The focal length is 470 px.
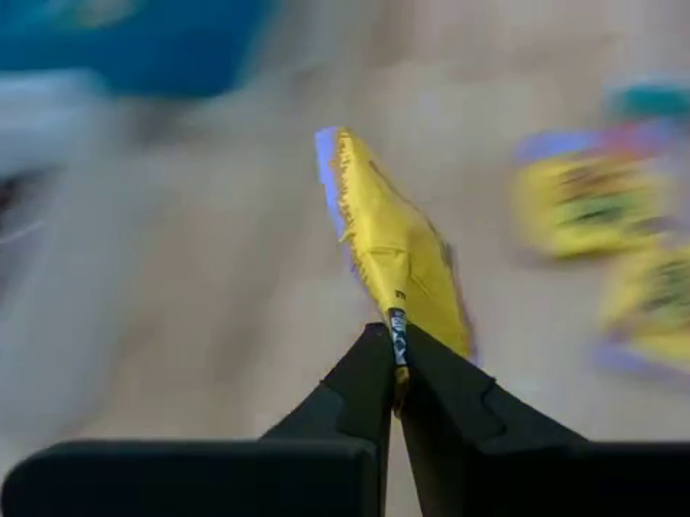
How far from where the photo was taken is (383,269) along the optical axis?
0.347 ft

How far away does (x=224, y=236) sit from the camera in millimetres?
292

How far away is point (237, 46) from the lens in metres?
0.315

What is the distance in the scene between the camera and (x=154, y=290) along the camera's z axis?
0.287 meters

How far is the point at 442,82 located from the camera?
0.306 metres

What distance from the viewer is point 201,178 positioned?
31.3cm

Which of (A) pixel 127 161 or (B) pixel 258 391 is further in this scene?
(A) pixel 127 161

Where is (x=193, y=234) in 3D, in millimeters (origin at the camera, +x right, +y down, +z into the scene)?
(-96, -15, 297)

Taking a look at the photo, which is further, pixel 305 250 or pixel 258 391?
pixel 305 250

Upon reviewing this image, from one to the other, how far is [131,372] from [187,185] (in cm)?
12.4

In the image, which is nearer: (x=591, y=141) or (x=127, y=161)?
(x=591, y=141)

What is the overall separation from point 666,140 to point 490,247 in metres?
0.119

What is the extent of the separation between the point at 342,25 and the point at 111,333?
0.266 meters

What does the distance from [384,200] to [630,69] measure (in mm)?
255

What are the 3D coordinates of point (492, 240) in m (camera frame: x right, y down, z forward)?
(0.082, -0.010, 0.257)

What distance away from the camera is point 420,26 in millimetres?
328

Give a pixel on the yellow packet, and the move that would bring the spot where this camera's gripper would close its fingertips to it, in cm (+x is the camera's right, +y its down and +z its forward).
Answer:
(394, 329), offset (-0.1, -0.5, -1.1)

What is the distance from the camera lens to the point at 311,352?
0.253m
